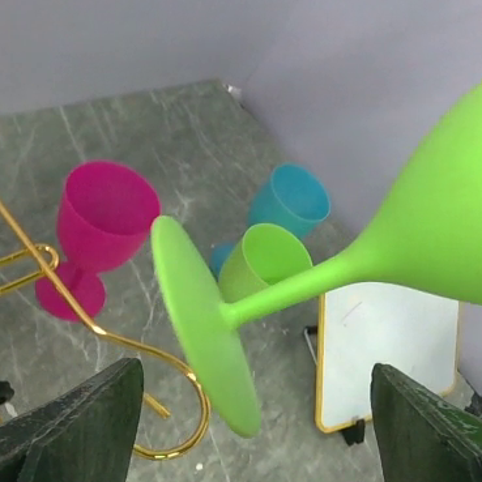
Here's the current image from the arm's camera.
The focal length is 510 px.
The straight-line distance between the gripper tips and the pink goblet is 39.3 cm.
